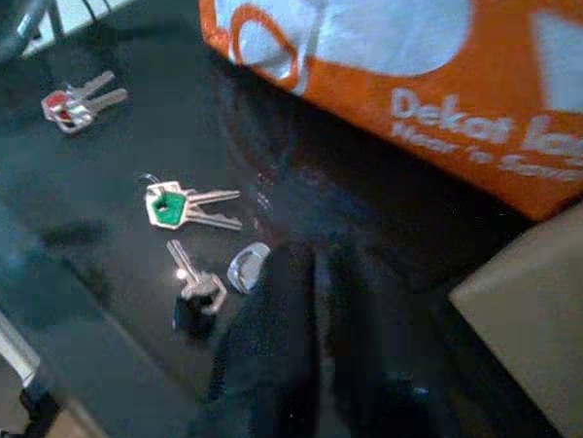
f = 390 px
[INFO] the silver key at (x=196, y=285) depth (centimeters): 20.8
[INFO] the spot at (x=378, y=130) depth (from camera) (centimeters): 23.0
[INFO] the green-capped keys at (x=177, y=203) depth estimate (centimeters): 22.1
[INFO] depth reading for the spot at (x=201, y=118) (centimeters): 25.1
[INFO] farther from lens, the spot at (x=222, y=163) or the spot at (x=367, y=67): spot at (x=222, y=163)
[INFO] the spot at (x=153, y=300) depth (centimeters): 20.7
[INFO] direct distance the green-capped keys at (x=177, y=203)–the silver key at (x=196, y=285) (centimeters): 4.8
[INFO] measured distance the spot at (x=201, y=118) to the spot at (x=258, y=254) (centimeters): 10.1
